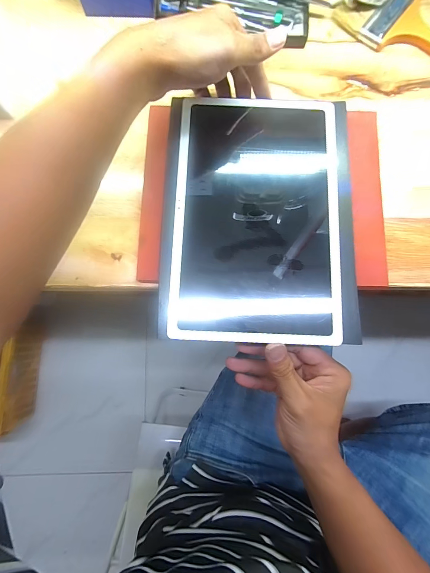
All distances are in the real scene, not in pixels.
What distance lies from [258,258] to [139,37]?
0.605ft

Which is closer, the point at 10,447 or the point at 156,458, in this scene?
the point at 156,458

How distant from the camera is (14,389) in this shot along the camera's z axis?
829 millimetres

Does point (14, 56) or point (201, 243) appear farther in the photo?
point (14, 56)

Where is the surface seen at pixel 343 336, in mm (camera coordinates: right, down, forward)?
(114, 45, 255)

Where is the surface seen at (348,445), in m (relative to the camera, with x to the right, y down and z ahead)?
(0.223, 0.265, 0.480)

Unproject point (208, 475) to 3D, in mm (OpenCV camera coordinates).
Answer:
(-10, 261, 397)

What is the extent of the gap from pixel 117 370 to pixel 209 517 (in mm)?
694

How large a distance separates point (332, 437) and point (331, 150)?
0.274 meters

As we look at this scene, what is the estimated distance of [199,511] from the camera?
0.352 metres

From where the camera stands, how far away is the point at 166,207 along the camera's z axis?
0.912 ft

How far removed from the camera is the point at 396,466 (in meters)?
0.458

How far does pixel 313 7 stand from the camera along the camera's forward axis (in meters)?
0.335

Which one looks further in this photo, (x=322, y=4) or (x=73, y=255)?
(x=322, y=4)

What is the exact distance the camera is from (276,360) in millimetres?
253

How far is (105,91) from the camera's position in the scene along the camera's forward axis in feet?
0.627

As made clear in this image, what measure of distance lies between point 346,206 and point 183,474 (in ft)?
1.323

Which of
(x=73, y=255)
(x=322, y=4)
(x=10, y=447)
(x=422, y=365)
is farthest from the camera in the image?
(x=422, y=365)

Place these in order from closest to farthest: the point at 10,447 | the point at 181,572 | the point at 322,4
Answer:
the point at 181,572 < the point at 322,4 < the point at 10,447

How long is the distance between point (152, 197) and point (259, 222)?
111mm

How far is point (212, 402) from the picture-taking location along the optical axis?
46.8 cm

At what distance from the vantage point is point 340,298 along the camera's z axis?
0.260 m

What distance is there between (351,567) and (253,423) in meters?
0.188
